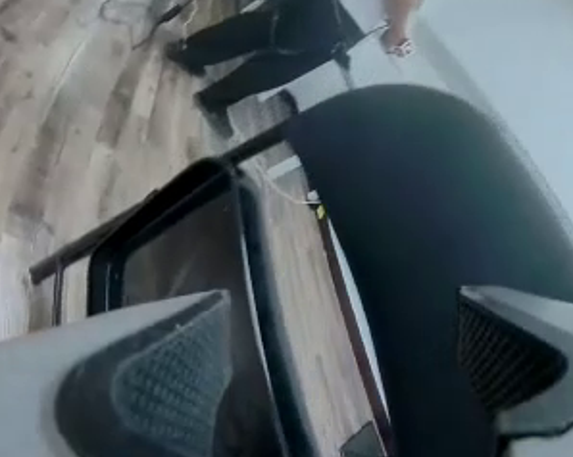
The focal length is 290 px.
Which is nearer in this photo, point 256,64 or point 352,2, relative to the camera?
point 352,2

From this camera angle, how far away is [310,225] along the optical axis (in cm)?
213.7

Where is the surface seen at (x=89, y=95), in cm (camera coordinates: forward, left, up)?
(95.4, 77.3, 45.7)

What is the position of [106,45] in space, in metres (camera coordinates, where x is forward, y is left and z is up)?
(1.053, 0.841, 0.750)

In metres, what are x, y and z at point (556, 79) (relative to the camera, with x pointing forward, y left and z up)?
(1.207, -1.762, 0.898)

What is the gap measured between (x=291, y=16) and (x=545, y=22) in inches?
77.87

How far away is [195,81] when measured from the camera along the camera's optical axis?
155.8 cm

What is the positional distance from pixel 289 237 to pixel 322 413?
3.312ft

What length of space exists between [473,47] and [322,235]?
6.219 ft

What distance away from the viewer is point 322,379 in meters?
1.562

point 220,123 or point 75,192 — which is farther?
point 220,123

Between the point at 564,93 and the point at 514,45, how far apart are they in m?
0.551

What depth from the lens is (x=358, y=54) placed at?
2.322 metres

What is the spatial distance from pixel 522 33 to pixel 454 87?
0.700m

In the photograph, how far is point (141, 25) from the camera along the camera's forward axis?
1.267 meters

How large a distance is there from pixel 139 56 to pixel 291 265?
138.0 cm

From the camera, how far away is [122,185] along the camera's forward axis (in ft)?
3.287

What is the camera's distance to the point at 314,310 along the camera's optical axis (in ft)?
5.774

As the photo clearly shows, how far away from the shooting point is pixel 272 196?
1.839 m

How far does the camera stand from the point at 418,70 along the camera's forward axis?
193.9 cm
